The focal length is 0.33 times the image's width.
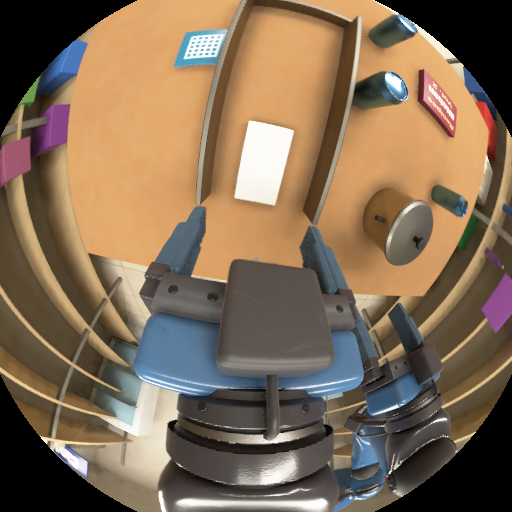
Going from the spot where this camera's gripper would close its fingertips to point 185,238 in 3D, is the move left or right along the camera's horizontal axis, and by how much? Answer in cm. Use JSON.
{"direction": "left", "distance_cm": 4.7}

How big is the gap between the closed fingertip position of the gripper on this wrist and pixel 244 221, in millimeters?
203

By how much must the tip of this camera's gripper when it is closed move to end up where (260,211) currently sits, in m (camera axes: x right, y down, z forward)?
(0.009, -0.065, 0.183)

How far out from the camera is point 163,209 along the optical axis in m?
0.329

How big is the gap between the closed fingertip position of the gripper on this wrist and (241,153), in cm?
20.0

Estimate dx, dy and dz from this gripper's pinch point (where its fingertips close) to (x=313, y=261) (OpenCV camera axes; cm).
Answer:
(4.6, 3.1, -2.3)

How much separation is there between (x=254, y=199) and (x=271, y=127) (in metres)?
0.140

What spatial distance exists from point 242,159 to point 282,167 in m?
0.073

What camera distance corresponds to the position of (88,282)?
3.894 ft

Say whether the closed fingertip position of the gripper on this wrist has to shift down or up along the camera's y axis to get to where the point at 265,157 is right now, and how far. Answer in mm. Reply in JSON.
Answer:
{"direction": "up", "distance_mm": 146}

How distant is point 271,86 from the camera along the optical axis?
0.193 meters

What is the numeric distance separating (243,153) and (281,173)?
7.7 cm

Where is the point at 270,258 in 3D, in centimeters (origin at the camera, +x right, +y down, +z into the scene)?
(3.5, 0.6, 40.7)

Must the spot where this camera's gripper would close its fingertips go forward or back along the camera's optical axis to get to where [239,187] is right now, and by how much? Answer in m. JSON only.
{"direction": "forward", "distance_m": 0.139}

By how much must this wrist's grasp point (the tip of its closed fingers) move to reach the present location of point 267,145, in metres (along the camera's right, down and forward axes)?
(0.020, -0.165, 0.094)

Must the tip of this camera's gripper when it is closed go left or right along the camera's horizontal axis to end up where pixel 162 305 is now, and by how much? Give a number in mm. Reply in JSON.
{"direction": "left", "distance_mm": 38}

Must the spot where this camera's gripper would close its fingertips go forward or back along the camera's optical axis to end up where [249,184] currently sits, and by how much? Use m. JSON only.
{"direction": "forward", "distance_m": 0.136}

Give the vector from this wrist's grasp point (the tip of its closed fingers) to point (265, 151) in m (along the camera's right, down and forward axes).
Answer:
(0.016, -0.155, 0.101)

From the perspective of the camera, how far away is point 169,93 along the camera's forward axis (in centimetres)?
18.5

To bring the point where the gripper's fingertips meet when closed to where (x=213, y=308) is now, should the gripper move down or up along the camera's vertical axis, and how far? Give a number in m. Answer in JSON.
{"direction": "down", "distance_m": 0.047}
